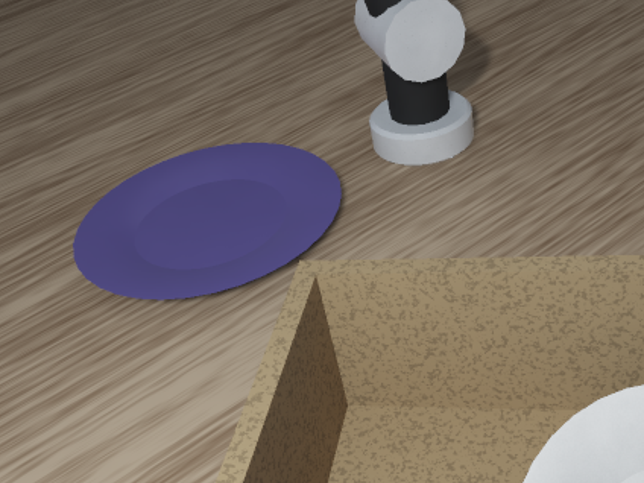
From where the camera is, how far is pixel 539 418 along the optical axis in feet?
1.881

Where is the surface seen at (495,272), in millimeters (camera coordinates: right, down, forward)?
(102, 18, 520)

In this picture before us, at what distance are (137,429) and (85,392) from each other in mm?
67

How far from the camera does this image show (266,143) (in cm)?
92.5

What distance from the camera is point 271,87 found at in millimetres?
1067

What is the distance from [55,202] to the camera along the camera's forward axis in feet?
3.068

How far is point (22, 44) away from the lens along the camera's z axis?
133.4 cm

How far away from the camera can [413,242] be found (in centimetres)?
76.4

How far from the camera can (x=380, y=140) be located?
86.7 cm

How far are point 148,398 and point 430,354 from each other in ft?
0.739

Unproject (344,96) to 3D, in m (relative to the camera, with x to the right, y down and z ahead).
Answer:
(0.025, -0.163, 1.014)

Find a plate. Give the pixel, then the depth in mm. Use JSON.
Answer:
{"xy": [207, 220], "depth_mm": 845}

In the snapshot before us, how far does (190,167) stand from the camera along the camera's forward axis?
92.0cm
